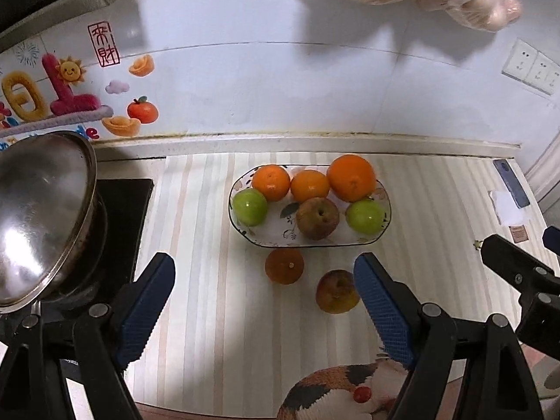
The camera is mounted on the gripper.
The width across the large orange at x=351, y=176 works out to 0.077 m.
